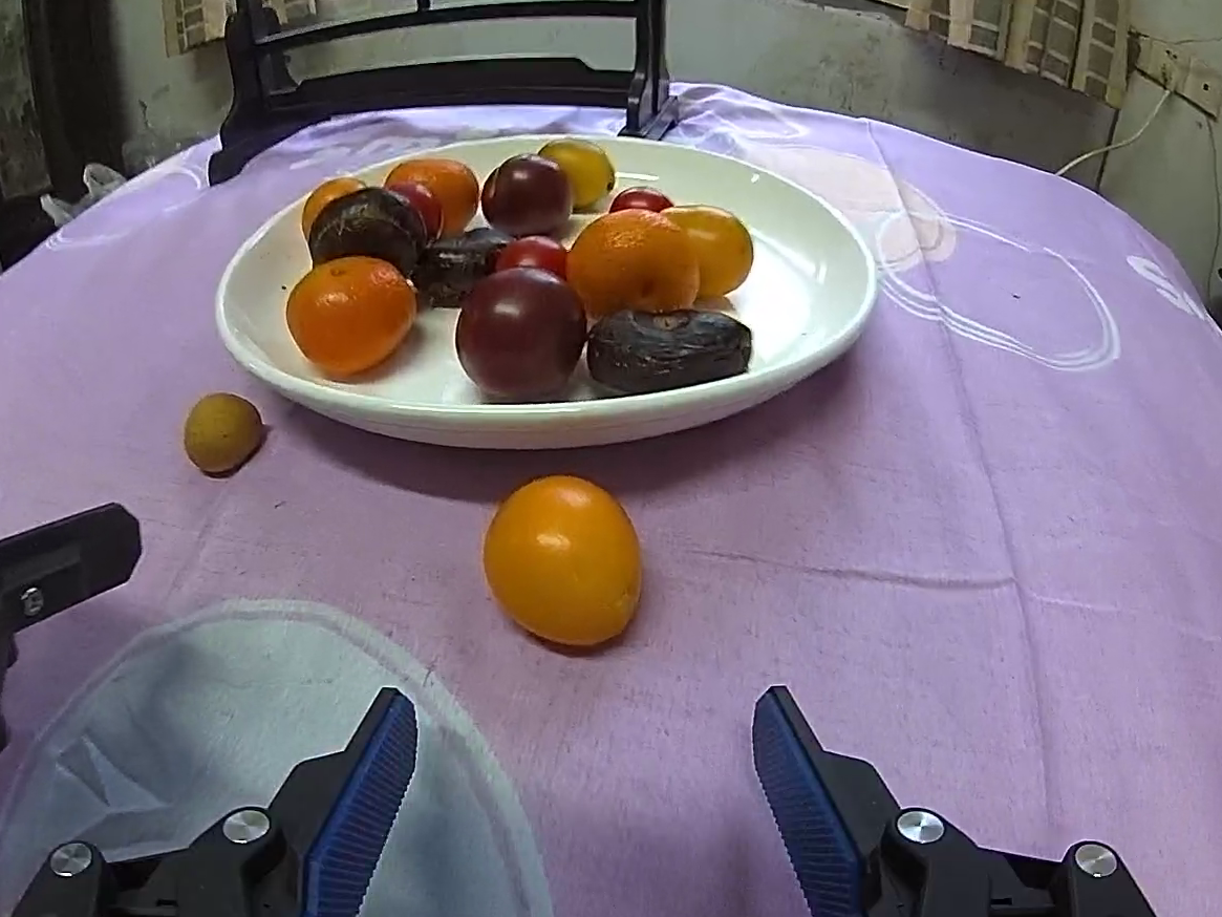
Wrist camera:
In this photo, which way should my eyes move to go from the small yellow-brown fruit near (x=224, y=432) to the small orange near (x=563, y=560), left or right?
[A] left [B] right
B
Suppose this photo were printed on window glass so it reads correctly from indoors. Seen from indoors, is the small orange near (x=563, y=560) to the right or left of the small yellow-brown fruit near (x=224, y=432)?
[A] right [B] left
A
